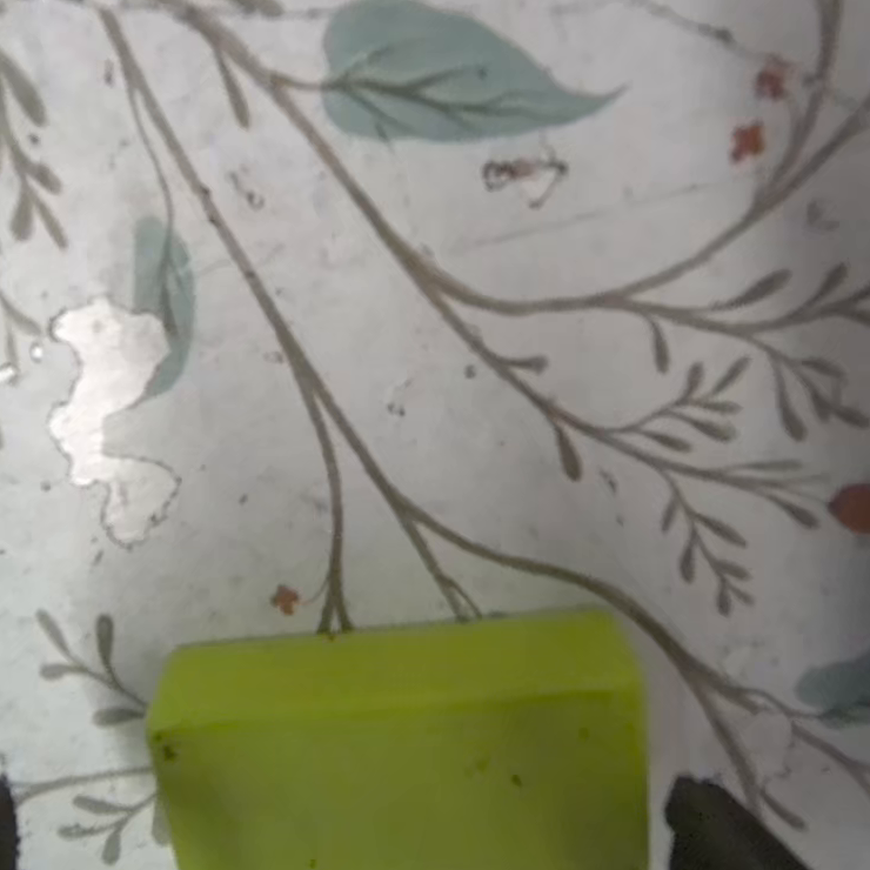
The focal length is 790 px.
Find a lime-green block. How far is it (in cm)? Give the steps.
Position in the image: (377, 763)
Endpoints: (160, 787), (644, 744)
Span in pixels = √((644 − 160)² + (787 − 744)²) = 486 px
Physical span ≈ 5.9 cm
Distance = focal length × physical span ÷ span in pixels = 790 × 5.9 ÷ 486 = 9.6 cm
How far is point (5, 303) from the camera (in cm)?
9.6
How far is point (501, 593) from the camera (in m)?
0.105
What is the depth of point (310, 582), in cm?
10.6
